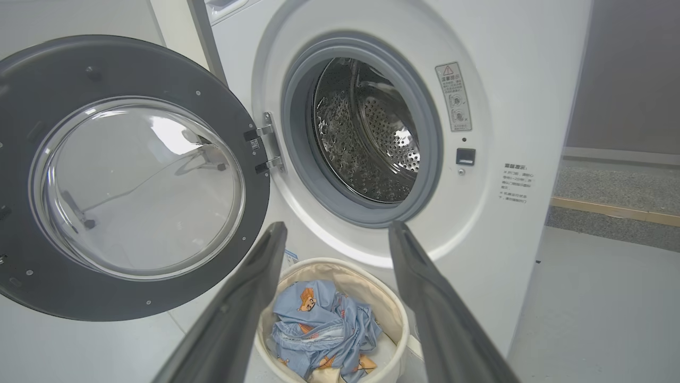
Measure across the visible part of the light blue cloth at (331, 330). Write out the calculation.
True size ≈ 19.8 cm
Edges: (273, 325), (378, 335)
Size in the image = √((378 - 273)² + (335 - 325)²) = 105 px
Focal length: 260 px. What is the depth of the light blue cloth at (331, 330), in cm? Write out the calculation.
Depth = focal length · true size / size in the image = 260 · 19.8 / 105 = 49.0 cm
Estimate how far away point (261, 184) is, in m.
0.583
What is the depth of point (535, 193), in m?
0.288
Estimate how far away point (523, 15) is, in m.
0.228
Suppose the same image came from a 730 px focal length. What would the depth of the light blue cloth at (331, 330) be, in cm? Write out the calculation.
Depth = focal length · true size / size in the image = 730 · 19.8 / 105 = 137.7 cm
